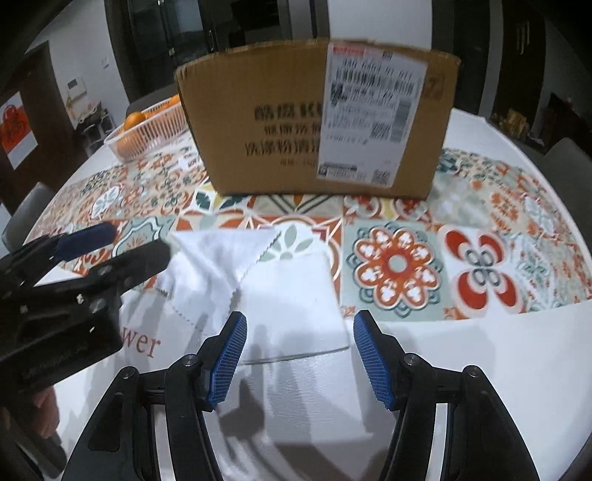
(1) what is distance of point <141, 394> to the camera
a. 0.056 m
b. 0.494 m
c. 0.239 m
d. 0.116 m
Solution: a.
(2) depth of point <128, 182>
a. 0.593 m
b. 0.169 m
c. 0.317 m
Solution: c.
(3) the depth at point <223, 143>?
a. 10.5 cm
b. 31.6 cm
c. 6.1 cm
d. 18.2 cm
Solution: d.
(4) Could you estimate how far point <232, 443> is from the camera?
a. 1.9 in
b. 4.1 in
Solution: b.
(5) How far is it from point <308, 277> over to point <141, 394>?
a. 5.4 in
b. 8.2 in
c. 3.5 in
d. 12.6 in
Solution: a.
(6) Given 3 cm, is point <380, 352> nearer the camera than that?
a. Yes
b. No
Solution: b.
